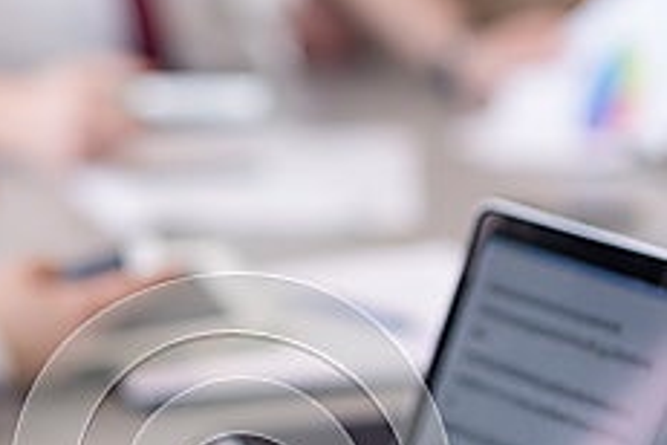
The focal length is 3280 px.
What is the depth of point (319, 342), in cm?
211.7
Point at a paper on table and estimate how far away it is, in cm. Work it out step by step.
Position in the image: (261, 183)
Endpoints: (73, 192), (420, 177)
Apparent size = √((420 − 73)² + (192 − 177)²) = 347 px
Physical size ≈ 27.4 cm
Depth = focal length × physical size ÷ apparent size = 3280 × 27.4 ÷ 347 = 259.0 cm
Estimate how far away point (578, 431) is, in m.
1.61
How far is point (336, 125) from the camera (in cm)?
281.0
